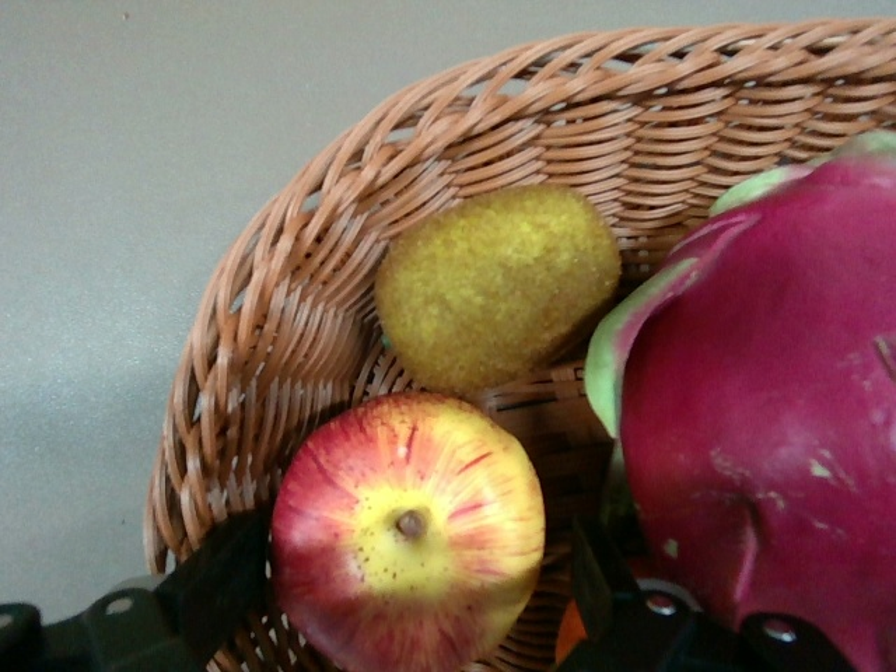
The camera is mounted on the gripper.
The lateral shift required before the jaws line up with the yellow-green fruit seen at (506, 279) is two centimetres to the right.
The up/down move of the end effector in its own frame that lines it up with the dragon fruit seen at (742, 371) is six centimetres up.
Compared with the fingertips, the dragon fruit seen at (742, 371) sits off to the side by seven centimetres to the right.
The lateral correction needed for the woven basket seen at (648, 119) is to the right.
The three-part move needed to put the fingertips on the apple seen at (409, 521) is zero centimetres to the left, two centimetres up and three centimetres back.
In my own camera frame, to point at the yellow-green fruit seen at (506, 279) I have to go up.
